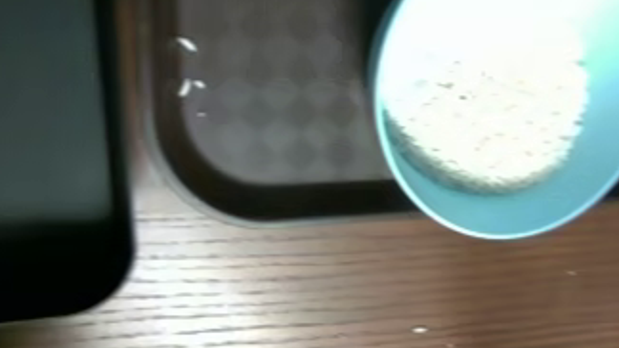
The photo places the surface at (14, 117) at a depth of 23.4 centimeters.
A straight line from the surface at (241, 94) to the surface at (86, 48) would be 5.9 centimeters long.
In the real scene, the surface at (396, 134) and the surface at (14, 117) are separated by 14.6 centimeters, point to point.
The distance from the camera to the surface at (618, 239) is 31.7 centimeters.
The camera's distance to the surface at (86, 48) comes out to 23.2 centimeters.
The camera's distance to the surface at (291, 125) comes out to 25.8 centimeters.
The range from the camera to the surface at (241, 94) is 25.0 centimeters.
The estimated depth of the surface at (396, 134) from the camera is 26.0 centimeters.
